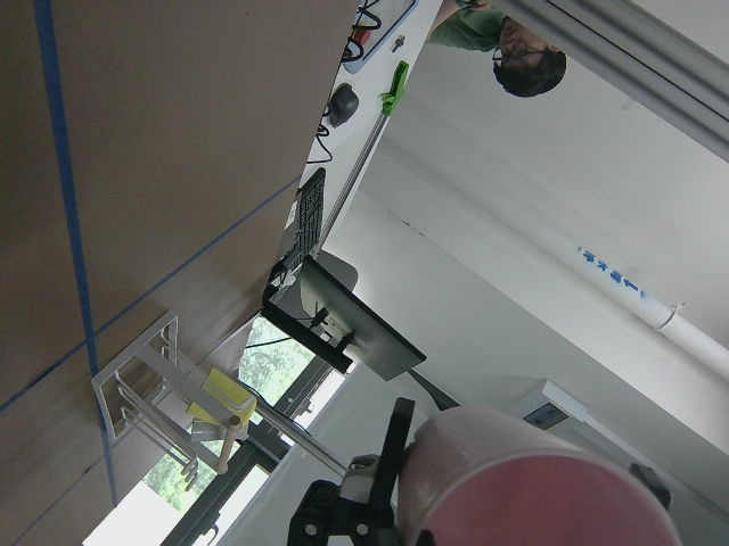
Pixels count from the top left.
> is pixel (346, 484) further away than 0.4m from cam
No
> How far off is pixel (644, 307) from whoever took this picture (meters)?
Approximately 2.45m
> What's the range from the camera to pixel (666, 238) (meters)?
Approximately 2.59m
